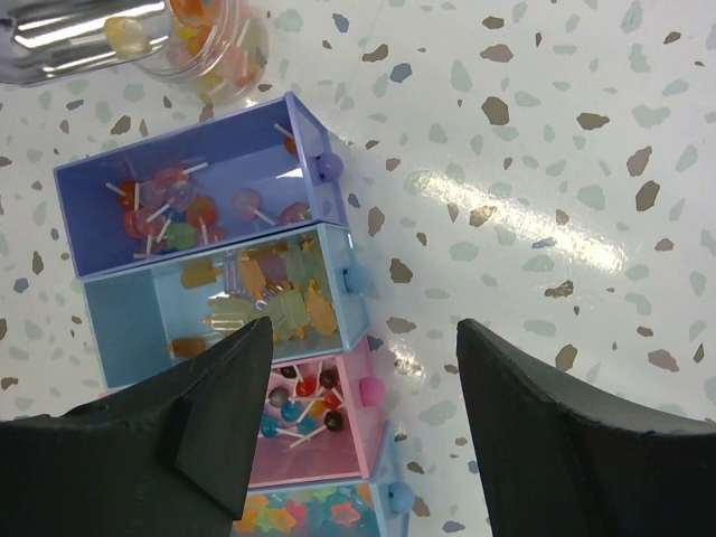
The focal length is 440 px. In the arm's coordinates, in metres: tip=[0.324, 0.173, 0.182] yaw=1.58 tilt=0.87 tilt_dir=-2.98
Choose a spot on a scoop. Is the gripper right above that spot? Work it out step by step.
Scoop: at (67, 34)
Going straight down, the gripper lands at: (406, 296)
Gap right in the picture ≈ -0.179 m
Gap up in the picture ≈ 0.150 m
Picture right, in the arm's axes = (cos(yaw), sin(yaw)) = (cos(1.58), sin(1.58)) = (-0.009, 1.000)
Picture up, in the arm's axes = (-sin(yaw), cos(yaw)) = (-1.000, -0.009)
Move = gap right · picture right + gap up · picture up = -0.179 · (-0.009, 1.000) + 0.150 · (-1.000, -0.009) = (-0.148, -0.180) m
Goal = tip + move = (0.324, 0.173) + (-0.148, -0.180) = (0.176, -0.007) m
Distance to move = √((-0.148)² + (-0.180)²) = 0.233 m
Lined up (within 0.02 m)? 0.233 ≥ 0.02, so no
